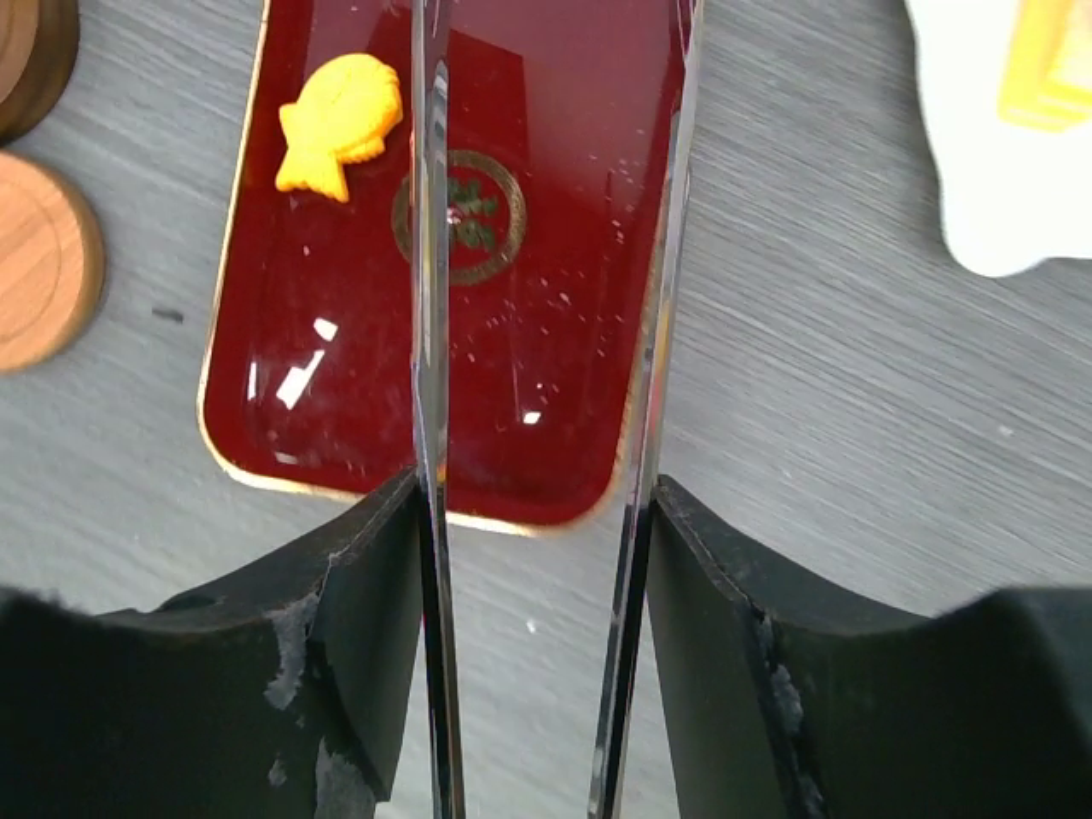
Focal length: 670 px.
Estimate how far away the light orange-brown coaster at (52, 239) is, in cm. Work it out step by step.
Real size ~ 7.3 cm
Edges: (52, 173), (52, 354)
Size in pixels = 354 - 173 = 181 px
Depth = focal length * real size / size in pixels = 670 * 7.3 / 181 = 27.0 cm
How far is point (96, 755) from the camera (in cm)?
4.4
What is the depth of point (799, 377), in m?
0.273
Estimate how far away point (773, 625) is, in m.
0.065
